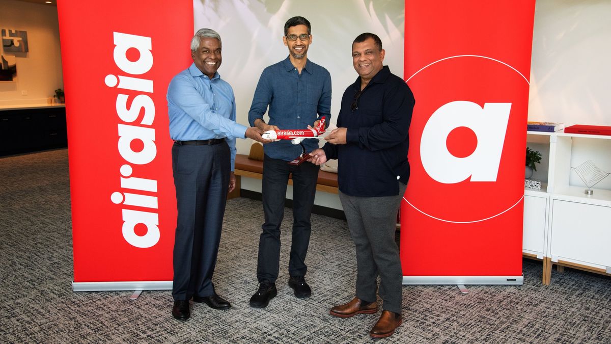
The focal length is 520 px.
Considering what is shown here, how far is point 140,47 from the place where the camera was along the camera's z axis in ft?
11.1

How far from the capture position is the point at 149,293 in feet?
12.2

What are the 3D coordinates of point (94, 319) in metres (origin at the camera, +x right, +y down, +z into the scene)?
(-1.33, 0.93, 3.30)

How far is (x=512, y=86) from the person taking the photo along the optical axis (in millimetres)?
3652

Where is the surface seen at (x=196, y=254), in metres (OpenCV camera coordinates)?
(-0.71, 0.53, 3.37)

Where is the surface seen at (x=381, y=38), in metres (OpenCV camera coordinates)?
(0.80, -1.41, 5.50)

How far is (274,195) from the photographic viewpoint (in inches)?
138

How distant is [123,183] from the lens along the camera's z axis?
3547 millimetres

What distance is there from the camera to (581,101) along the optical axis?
4.20 metres

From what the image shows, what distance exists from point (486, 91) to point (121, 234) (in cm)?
274

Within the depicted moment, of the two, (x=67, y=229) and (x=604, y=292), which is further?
(x=67, y=229)

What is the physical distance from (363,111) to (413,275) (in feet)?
4.80

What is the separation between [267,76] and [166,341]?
1.76 meters

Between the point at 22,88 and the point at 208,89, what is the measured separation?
9386mm

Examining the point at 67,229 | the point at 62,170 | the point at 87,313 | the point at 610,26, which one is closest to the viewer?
the point at 87,313

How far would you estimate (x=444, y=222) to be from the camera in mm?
3787

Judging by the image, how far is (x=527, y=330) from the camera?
3.16m

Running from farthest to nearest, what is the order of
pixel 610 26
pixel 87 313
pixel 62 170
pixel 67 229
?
1. pixel 62 170
2. pixel 67 229
3. pixel 610 26
4. pixel 87 313

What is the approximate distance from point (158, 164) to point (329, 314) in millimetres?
1520

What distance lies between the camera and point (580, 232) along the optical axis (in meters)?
3.79

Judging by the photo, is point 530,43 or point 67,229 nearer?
point 530,43

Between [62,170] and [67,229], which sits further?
[62,170]

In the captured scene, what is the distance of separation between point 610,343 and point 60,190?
6.73 m
